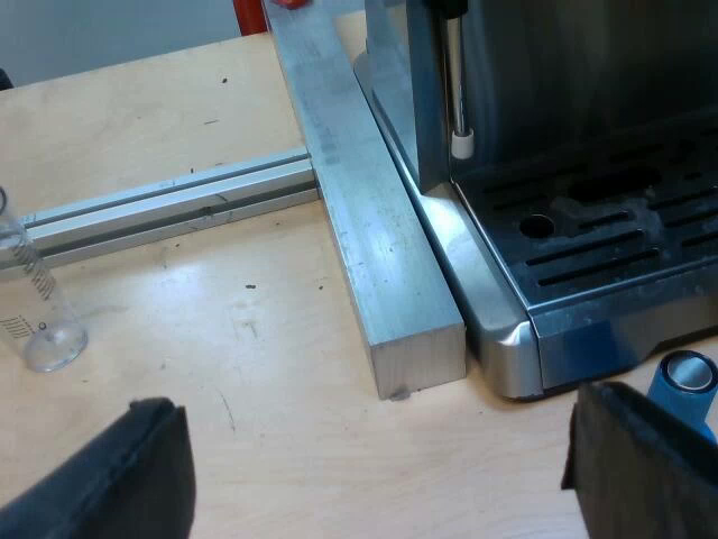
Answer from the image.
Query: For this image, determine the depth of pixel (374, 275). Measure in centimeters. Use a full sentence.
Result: The distance from the camera to pixel (374, 275) comes out to 38.0 centimeters.
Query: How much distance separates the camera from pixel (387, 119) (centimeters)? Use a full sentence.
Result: Judging by eye, pixel (387, 119) is 48.2 centimeters from the camera.
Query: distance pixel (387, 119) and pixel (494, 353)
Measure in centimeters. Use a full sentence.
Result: The Euclidean distance from pixel (387, 119) to pixel (494, 353) measures 21.1 centimeters.
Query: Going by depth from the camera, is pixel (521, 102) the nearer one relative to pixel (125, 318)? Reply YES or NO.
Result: YES
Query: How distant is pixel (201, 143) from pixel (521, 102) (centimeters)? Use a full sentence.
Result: Between pixel (521, 102) and pixel (201, 143), the distance is 29.5 centimeters.
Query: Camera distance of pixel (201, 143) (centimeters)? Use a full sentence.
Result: Pixel (201, 143) lies at roughly 57.9 centimeters from the camera.
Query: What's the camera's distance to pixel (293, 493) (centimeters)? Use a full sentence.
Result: The depth of pixel (293, 493) is 35.4 centimeters.
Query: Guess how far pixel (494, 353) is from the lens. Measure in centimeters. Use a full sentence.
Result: Pixel (494, 353) appears at a camera distance of 34.5 centimeters.
